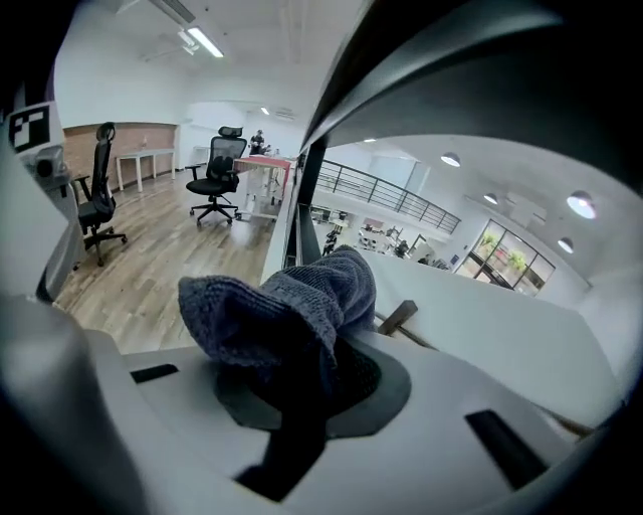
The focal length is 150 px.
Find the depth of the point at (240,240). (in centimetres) roughly 151 centimetres
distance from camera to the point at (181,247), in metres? roughly 1.16 metres
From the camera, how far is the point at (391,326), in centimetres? roughly 164 centimetres
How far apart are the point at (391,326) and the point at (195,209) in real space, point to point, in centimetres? roughly 307 centimetres
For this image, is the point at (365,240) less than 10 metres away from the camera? yes
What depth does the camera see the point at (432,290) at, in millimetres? roughly 1327 millimetres
